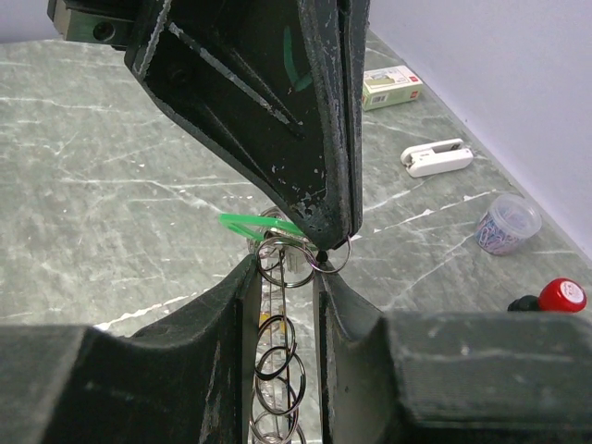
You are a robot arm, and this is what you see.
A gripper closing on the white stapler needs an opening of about 4.3 centimetres.
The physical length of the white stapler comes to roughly 10.1 centimetres.
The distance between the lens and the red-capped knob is 35.5 centimetres.
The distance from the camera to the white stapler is 50.5 centimetres.
